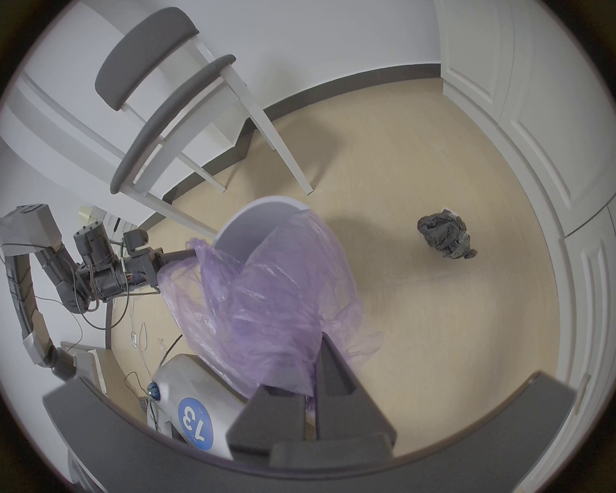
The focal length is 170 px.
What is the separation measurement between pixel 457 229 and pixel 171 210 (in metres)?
0.643

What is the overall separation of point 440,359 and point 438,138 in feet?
2.184

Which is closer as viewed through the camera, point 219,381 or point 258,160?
point 219,381

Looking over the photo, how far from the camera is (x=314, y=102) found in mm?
759

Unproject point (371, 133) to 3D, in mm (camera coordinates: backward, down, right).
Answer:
(-533, -430, 242)

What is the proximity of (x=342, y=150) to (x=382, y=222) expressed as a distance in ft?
1.081

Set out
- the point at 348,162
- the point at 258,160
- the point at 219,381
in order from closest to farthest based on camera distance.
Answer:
the point at 219,381, the point at 348,162, the point at 258,160

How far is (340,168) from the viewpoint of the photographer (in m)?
0.527

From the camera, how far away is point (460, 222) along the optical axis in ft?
0.731

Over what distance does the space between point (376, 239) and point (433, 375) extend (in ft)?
1.157

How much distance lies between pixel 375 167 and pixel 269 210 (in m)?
0.396

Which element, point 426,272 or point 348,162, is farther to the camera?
point 348,162

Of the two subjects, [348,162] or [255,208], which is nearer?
[255,208]

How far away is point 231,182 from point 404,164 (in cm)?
77.1

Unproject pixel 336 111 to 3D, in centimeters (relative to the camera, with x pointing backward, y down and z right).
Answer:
(-66.2, -65.4, 14.0)

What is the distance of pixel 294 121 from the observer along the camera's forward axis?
75.6cm

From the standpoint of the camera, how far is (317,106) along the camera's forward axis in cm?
73.8

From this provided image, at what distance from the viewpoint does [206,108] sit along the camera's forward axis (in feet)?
0.749

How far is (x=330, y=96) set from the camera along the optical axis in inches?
28.58

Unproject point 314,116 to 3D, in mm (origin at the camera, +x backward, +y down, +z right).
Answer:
(-709, -659, 34)

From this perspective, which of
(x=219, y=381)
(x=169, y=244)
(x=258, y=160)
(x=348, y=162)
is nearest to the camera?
(x=219, y=381)

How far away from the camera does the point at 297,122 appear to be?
742 mm

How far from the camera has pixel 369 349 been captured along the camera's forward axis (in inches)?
12.59
